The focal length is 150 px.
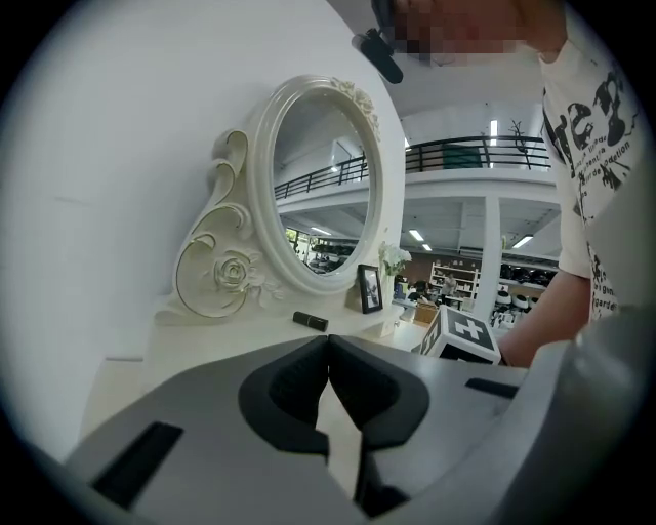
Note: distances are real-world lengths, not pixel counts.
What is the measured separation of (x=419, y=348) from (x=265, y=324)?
263mm

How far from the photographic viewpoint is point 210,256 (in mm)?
207

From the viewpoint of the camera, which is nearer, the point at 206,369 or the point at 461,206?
the point at 206,369

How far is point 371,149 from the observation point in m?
0.543

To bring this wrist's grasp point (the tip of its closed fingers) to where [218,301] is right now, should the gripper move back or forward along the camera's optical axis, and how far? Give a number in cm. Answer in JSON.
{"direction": "forward", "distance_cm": 11.3}

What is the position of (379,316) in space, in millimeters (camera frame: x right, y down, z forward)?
(174, 187, 489)

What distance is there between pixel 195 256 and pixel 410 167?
355.3 centimetres

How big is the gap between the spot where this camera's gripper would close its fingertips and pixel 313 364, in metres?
0.031

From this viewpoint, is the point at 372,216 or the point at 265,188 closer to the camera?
the point at 265,188

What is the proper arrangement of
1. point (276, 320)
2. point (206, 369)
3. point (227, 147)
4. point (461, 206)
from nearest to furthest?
point (206, 369) → point (227, 147) → point (276, 320) → point (461, 206)

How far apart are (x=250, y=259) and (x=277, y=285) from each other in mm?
81

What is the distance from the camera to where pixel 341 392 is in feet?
0.285

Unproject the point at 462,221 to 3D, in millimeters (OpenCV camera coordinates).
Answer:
(3009, -866, 2771)

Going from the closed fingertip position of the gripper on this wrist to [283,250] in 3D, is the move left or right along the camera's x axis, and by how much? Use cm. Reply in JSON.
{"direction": "left", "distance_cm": 9.4}

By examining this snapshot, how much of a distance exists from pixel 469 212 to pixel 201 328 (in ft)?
12.436

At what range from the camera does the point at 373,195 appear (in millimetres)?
611

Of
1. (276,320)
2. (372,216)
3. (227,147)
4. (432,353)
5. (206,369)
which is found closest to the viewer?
(206,369)

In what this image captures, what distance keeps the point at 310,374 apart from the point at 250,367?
0.038 metres

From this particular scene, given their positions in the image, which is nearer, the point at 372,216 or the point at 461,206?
the point at 372,216

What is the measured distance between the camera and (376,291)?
53.7cm

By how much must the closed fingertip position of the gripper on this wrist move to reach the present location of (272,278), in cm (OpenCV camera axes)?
(-11.9, -1.8, 18.9)

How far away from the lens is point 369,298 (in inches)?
19.44

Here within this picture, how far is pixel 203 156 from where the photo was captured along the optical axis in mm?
202

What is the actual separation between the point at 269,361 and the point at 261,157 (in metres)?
0.294

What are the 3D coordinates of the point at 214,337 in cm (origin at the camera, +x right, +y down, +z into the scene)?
(-17.1, 11.7, 19.0)

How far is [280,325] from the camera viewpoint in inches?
11.32

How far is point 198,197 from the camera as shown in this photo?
0.215 metres
